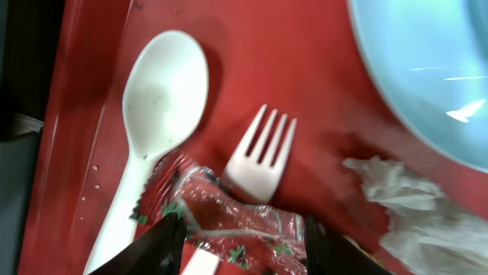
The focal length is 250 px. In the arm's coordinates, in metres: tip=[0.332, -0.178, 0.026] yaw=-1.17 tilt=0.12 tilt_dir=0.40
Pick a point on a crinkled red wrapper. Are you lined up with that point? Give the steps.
Crinkled red wrapper: pixel (252, 234)
Going straight down, the gripper lands at: (242, 201)
Gap right in the picture ≈ 0.004 m
Gap up in the picture ≈ -0.014 m
Picture right, in the arm's axes = (cos(yaw), sin(yaw)) = (cos(-1.17), sin(-1.17)) = (0.390, -0.921)
Picture up, in the arm's axes = (-sin(yaw), cos(yaw)) = (0.921, 0.390)
Move = gap right × picture right + gap up × picture up = 0.004 × (0.390, -0.921) + (-0.014) × (0.921, 0.390) = (-0.011, -0.009) m
New position = tip + move = (0.332, -0.178) + (-0.011, -0.009) = (0.321, -0.187) m
Distance to move = √((-0.011)² + (-0.009)²) = 0.014 m
Lined up (within 0.02 m)? 0.014 < 0.02, so yes
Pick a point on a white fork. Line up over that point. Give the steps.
White fork: pixel (252, 176)
Going straight down, the gripper lands at: (242, 201)
Gap right in the picture ≈ 0.004 m
Gap up in the picture ≈ 0.008 m
Picture right, in the arm's axes = (cos(yaw), sin(yaw)) = (cos(-1.17), sin(-1.17)) = (0.390, -0.921)
Picture up, in the arm's axes = (-sin(yaw), cos(yaw)) = (0.921, 0.390)
Move = gap right × picture right + gap up × picture up = 0.004 × (0.390, -0.921) + 0.008 × (0.921, 0.390) = (0.009, -0.001) m
New position = tip + move = (0.332, -0.178) + (0.009, -0.001) = (0.341, -0.179) m
Distance to move = √(0.009² + (-0.001)²) = 0.009 m
Lined up to begin with (within 0.02 m)? 0.009 < 0.02, so yes
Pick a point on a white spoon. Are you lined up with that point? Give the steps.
White spoon: pixel (166, 87)
Going straight down, the gripper lands at: (242, 201)
Gap right in the picture ≈ -0.033 m
Gap up in the picture ≈ 0.049 m
Picture right, in the arm's axes = (cos(yaw), sin(yaw)) = (cos(-1.17), sin(-1.17)) = (0.390, -0.921)
Picture up, in the arm's axes = (-sin(yaw), cos(yaw)) = (0.921, 0.390)
Move = gap right × picture right + gap up × picture up = -0.033 × (0.390, -0.921) + 0.049 × (0.921, 0.390) = (0.032, 0.050) m
New position = tip + move = (0.332, -0.178) + (0.032, 0.050) = (0.364, -0.128) m
Distance to move = √(0.032² + 0.050²) = 0.059 m
Lined up (within 0.02 m)? 0.059 ≥ 0.02, so no
